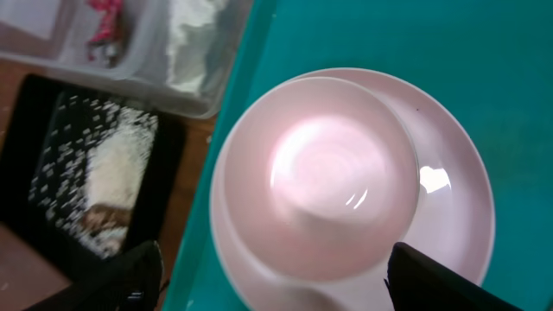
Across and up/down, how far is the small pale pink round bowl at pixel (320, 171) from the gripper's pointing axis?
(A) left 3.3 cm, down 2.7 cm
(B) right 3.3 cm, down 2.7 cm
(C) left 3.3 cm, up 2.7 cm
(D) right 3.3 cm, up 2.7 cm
B
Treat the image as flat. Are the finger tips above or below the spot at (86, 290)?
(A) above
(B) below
A
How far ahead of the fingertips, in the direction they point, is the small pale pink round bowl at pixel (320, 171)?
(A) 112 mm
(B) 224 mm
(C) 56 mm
A
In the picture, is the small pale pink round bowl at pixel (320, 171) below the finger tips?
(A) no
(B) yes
A
